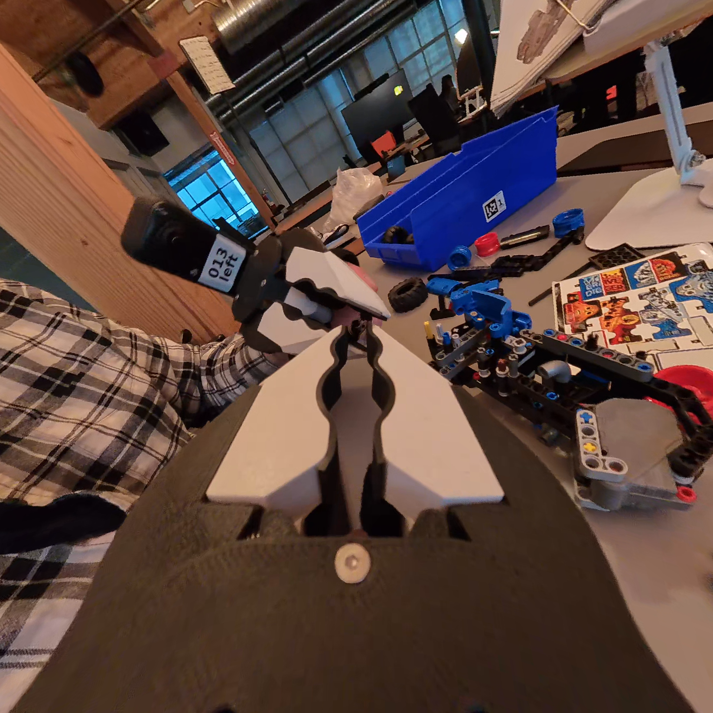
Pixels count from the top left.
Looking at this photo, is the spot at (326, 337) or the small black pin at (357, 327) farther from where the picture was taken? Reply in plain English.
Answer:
Comparing the small black pin at (357, 327) and the spot at (326, 337), the more distant object is the small black pin at (357, 327).
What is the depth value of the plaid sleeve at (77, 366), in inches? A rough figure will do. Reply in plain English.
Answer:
The distance between the lens and the plaid sleeve at (77, 366) is 10 inches.
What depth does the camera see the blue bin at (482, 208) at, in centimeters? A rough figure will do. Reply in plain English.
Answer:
Seen from the camera, the blue bin at (482, 208) lies at a depth of 46 centimeters.
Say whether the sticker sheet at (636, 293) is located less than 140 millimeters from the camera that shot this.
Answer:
no
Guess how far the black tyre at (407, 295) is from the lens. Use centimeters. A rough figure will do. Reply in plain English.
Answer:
The distance from the camera to the black tyre at (407, 295) is 41 centimeters.
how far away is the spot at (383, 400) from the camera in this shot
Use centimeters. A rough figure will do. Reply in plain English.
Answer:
The distance between the lens and the spot at (383, 400) is 10 centimeters.
